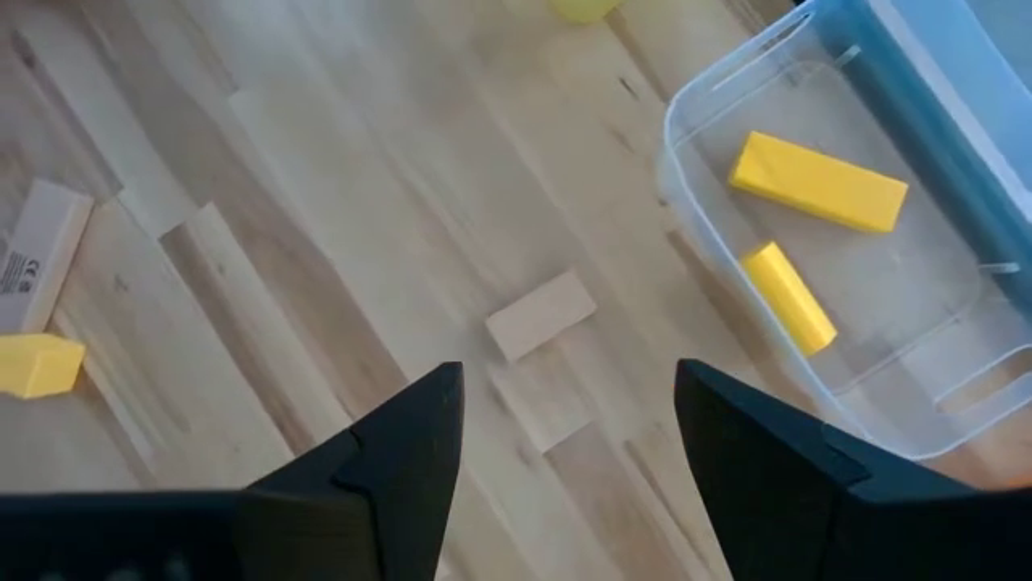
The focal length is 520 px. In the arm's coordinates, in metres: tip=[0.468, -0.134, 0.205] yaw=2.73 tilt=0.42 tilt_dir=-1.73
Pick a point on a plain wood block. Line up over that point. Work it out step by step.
Plain wood block: at (544, 315)
Where the gripper would land: (580, 337)
Offset right in the picture ≈ -0.020 m
Offset up in the picture ≈ 0.014 m
Picture right, in the arm's axes = (cos(yaw), sin(yaw)) = (cos(2.73), sin(2.73)) = (-0.916, 0.400)
Picture up, in the arm's axes = (-sin(yaw), cos(yaw)) = (-0.400, -0.916)
Move = offset right · picture right + offset up · picture up = -0.020 · (-0.916, 0.400) + 0.014 · (-0.400, -0.916) = (0.013, -0.021) m
Target = tip + move = (0.468, -0.134) + (0.013, -0.021) = (0.481, -0.155) m
Distance to move = √(0.013² + (-0.021)²) = 0.025 m
Lined up before moving (within 0.02 m)? 0.025 ≥ 0.02, so no
